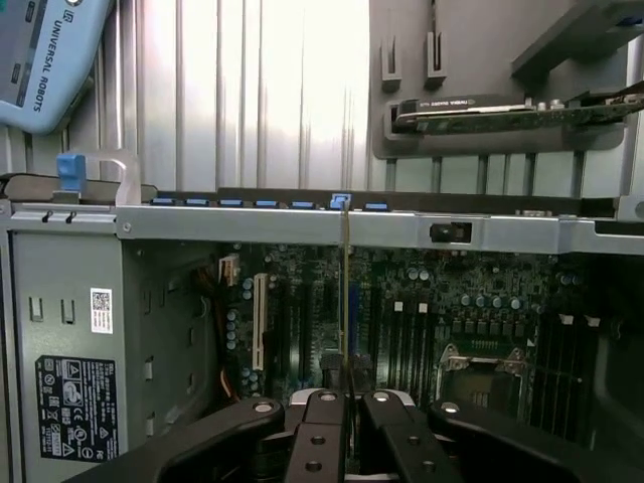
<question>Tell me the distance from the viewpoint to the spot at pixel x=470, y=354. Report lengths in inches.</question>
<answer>13.5</answer>
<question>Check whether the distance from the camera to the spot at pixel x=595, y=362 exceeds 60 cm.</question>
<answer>Nope</answer>
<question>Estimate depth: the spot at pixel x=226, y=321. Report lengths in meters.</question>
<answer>0.363</answer>
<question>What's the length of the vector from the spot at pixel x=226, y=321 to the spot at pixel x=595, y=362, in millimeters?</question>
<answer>322</answer>
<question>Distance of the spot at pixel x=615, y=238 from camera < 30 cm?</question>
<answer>Yep</answer>
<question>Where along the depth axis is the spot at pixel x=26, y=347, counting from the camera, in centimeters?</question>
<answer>22.7</answer>
